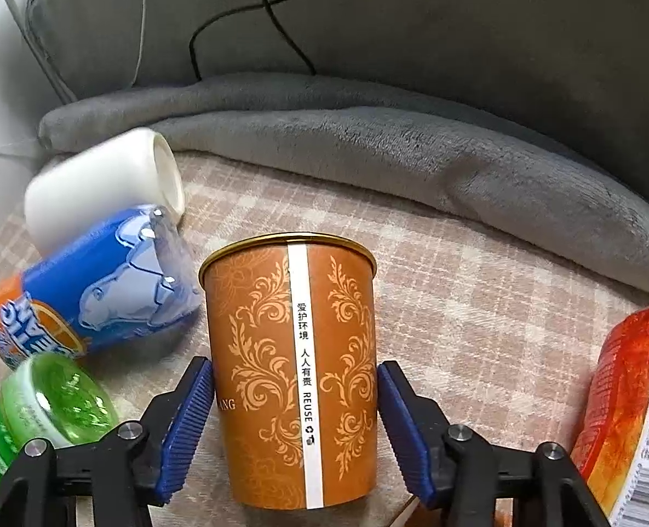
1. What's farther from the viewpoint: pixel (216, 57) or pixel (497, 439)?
Pixel (216, 57)
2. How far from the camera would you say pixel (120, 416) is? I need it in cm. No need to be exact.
Roughly 15 centimeters
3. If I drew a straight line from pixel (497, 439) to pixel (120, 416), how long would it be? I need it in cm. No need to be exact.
Roughly 19 centimeters
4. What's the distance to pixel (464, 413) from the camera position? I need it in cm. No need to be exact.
Roughly 14 centimeters
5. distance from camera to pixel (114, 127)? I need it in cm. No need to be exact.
Roughly 25 centimeters
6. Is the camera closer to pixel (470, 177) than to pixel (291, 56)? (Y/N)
Y
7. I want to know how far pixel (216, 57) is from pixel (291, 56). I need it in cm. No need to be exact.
Roughly 7 centimeters
